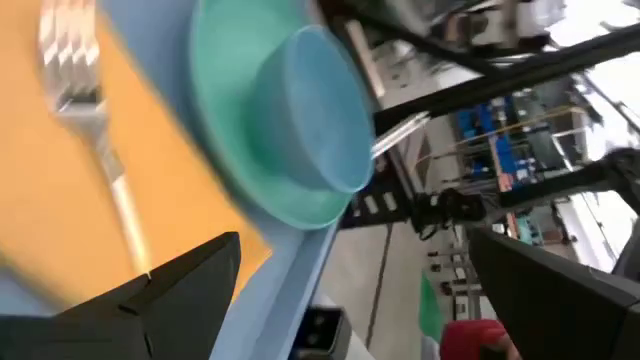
What is the direct line distance between the spot at pixel (354, 166) and the spot at pixel (302, 144)? In centimetres, please. Number only. 11.0
Say the depth of the spot at pixel (113, 227). In centimetres, please. Number only. 18.1
What distance separates the spot at pixel (428, 198) from the camera? In centimetres, please. Number only. 75.9
distance camera the spot at pixel (421, 233)
In centimetres, please. Number only. 76.3
